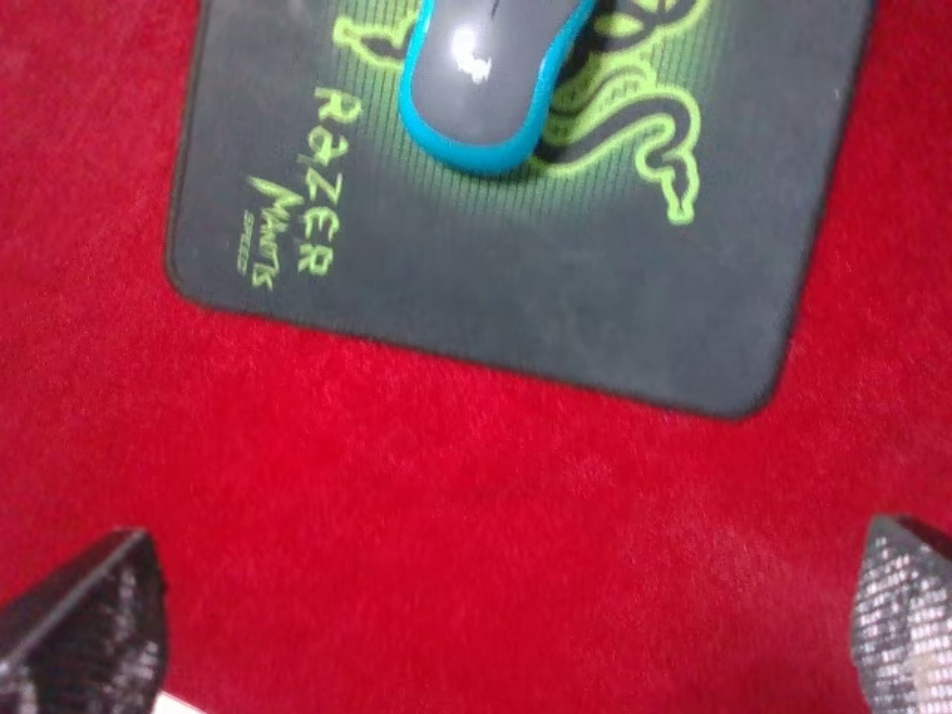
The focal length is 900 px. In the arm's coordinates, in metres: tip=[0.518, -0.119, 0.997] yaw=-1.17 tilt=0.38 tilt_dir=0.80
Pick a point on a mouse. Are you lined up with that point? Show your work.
Mouse: at (484, 58)
Going straight down, the gripper lands at: (556, 402)
Gap right in the picture ≈ -0.025 m
Gap up in the picture ≈ 0.123 m
Picture right, in the arm's axes = (cos(yaw), sin(yaw)) = (cos(-1.17), sin(-1.17)) = (0.390, -0.921)
Picture up, in the arm's axes = (-sin(yaw), cos(yaw)) = (0.921, 0.390)
Move = gap right * picture right + gap up * picture up = -0.025 * (0.390, -0.921) + 0.123 * (0.921, 0.390) = (0.104, 0.071) m
New position = tip + move = (0.518, -0.119) + (0.104, 0.071) = (0.622, -0.048) m
Length of the move = sqrt(0.104^2 + 0.071^2) = 0.126 m
Lined up (within 0.02 m)? 0.126 >= 0.02, so no
